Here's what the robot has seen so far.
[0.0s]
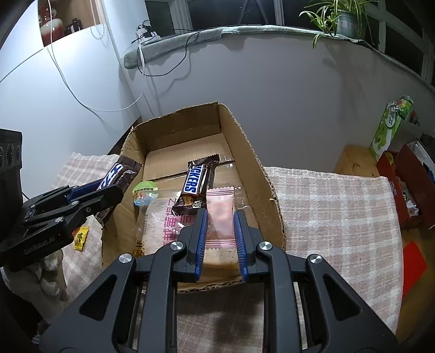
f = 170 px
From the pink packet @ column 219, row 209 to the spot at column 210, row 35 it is 0.544 metres.
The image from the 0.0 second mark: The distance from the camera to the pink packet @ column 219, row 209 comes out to 0.126 metres.
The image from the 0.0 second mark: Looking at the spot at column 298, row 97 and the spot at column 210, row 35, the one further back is the spot at column 298, row 97.
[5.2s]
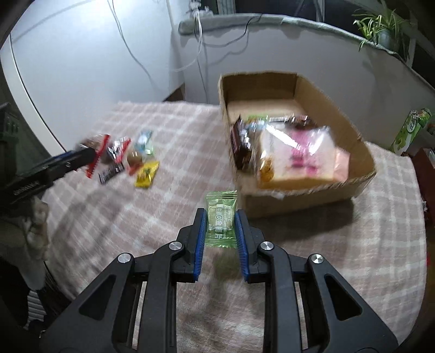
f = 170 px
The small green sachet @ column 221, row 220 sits 0.122 metres from the camera.
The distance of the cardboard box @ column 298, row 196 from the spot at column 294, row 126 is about 0.113 metres.
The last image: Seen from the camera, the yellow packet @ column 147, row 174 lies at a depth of 0.226 metres.
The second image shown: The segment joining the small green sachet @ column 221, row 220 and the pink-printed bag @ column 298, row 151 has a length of 0.119 metres.
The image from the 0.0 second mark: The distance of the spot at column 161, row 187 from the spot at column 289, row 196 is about 0.184 metres.
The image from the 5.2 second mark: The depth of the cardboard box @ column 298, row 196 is 0.128 metres.
